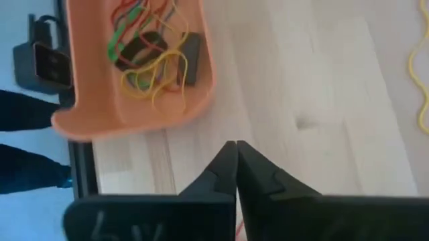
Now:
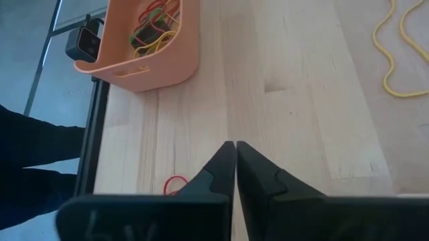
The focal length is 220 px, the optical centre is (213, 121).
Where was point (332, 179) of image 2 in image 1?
hidden
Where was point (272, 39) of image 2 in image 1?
[297, 60]
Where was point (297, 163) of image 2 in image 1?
hidden
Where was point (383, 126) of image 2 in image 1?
[419, 166]
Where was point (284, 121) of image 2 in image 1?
[321, 163]
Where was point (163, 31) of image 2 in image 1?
[161, 50]
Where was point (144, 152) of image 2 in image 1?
hidden
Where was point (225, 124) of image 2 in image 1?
hidden
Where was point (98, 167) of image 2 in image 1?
hidden
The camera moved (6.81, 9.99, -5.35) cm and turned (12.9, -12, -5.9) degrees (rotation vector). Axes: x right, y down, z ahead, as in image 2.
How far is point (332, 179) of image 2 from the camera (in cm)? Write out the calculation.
Same point in image 1: hidden, so can't triangulate
Estimated depth ≈ 19.7 cm
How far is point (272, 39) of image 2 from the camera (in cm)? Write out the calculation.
Same point in image 1: (297, 60)
Lens distortion: small
With the camera's turn undone = (297, 60) rotated by (-12.9, 12, 5.9) degrees = (355, 119)
Disparity in x = 355 - 272 = 83 px
Pixels from centre = 355 - 213 = 142 px
Depth = (focal length · move right - pixels from centre · move ahead) / disparity = (220 · 6.81 - 142 · (-5.35)) / 83 = (1498.2 - (-759.7)) / 83 = 2257.9 / 83 = 27.2 cm
